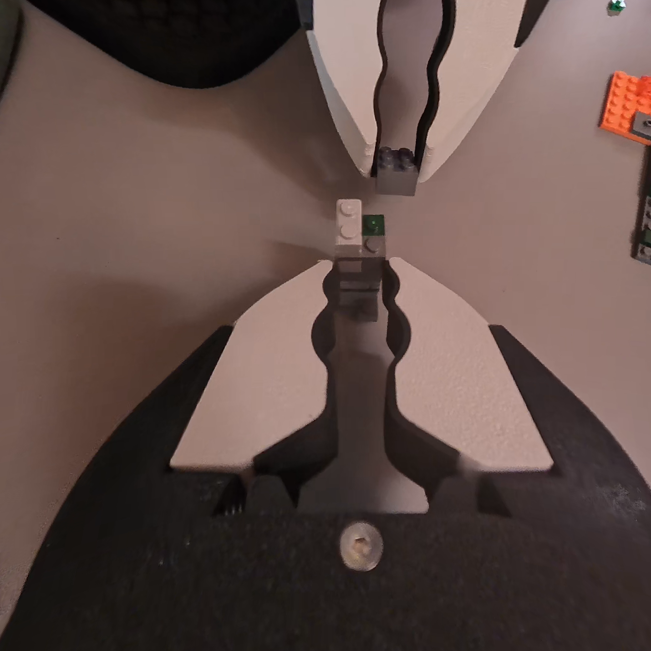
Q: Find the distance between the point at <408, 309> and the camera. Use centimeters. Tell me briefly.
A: Looks like 9.9 centimetres.
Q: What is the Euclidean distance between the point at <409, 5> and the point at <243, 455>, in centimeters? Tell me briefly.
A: Approximately 29.2 centimetres.
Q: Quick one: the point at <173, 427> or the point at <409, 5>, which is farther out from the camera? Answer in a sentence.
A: The point at <409, 5> is the more distant one.
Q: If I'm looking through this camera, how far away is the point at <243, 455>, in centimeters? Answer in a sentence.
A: It's about 6.9 centimetres away.
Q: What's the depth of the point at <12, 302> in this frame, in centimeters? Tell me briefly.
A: Approximately 18.0 centimetres.
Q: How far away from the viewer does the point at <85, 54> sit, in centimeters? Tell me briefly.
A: Approximately 21.4 centimetres.
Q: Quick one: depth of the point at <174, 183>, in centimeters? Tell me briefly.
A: About 19.3 centimetres from the camera.
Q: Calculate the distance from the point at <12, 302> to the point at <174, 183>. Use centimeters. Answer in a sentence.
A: The distance is about 8.9 centimetres.
